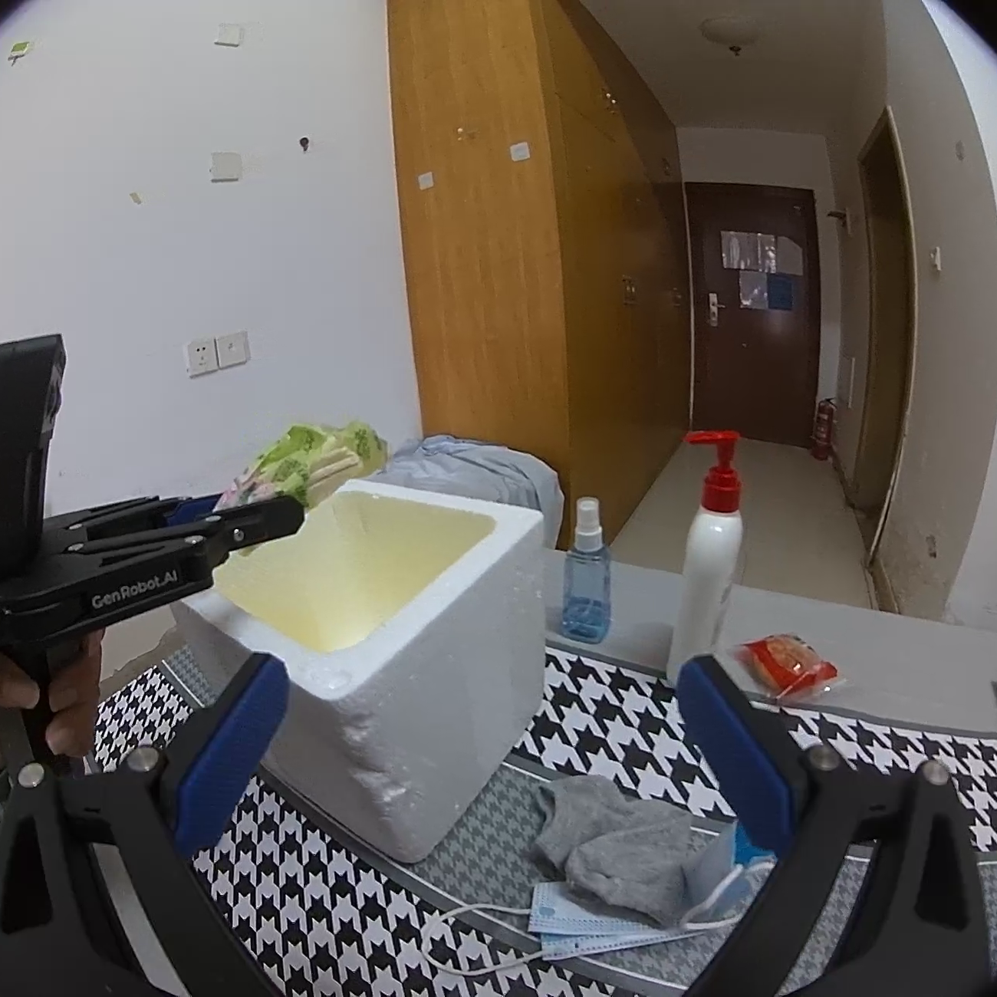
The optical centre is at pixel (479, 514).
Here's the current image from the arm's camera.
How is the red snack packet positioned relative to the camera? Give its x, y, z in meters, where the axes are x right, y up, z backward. 0.243, -0.116, -0.303
